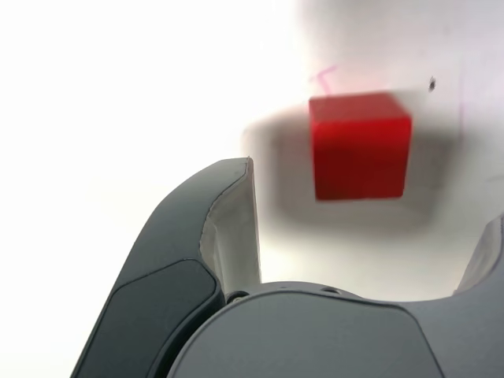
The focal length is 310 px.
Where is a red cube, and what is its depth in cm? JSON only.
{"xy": [361, 131], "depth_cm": 12.9}
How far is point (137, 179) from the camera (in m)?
0.20
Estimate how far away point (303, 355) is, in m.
0.05
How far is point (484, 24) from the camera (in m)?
0.13
